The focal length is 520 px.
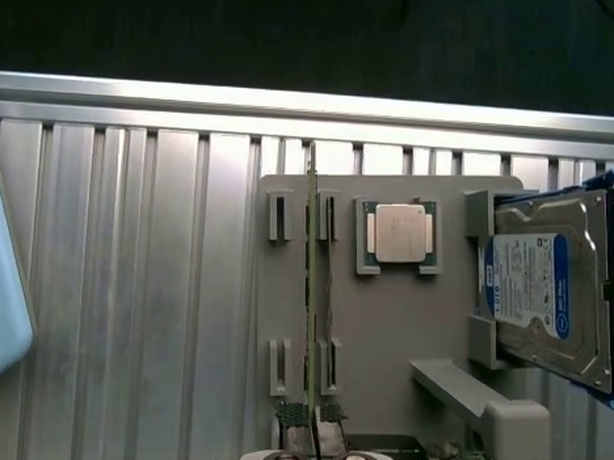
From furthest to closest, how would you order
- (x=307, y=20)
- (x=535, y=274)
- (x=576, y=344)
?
(x=307, y=20)
(x=535, y=274)
(x=576, y=344)

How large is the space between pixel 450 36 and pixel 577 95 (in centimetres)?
36.6

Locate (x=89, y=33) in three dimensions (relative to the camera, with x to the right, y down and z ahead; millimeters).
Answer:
(-520, -472, 1203)

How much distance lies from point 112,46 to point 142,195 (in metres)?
0.98

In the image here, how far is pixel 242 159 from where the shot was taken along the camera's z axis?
397mm

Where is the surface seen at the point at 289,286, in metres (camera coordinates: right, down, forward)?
(-0.014, 0.042, 0.390)

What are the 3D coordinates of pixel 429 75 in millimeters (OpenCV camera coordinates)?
(306, -388, 1298)

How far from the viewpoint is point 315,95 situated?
40.5 cm

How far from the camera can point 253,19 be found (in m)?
1.25

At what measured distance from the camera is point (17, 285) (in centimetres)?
34.3

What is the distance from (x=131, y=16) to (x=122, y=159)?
0.99 meters

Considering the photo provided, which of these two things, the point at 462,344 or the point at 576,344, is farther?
the point at 462,344

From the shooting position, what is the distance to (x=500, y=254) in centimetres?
36.3

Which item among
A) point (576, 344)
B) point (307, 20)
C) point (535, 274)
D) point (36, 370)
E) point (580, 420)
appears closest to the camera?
point (576, 344)

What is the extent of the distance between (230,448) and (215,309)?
0.343ft

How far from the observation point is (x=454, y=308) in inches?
15.87

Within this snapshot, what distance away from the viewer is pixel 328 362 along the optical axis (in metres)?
0.37

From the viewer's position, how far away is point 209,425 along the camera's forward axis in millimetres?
386

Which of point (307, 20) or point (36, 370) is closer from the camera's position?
point (36, 370)

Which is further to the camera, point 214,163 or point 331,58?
point 331,58

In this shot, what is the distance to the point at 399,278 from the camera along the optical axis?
1.306 ft

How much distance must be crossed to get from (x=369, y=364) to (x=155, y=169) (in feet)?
0.72

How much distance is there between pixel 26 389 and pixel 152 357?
3.78 inches
